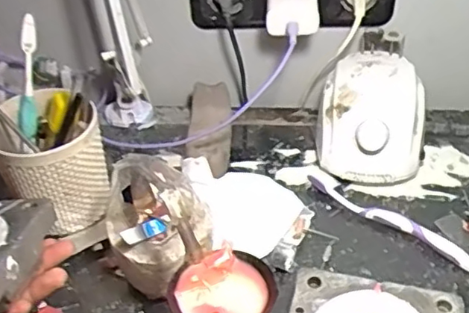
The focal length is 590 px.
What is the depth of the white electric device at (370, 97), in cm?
63.4
